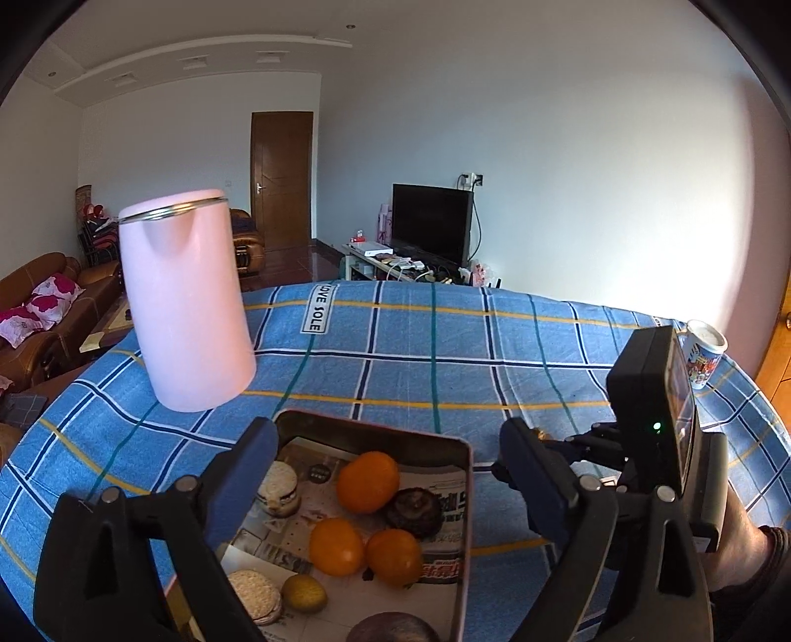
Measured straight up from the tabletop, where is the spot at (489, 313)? 0.043 m
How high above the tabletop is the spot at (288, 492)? 0.027 m
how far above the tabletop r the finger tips 0.111 m
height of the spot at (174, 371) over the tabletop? 0.045 m
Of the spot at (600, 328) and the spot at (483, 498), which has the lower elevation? The spot at (483, 498)
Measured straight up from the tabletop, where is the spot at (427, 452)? 0.025 m
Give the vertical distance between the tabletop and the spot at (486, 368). 0.000 m
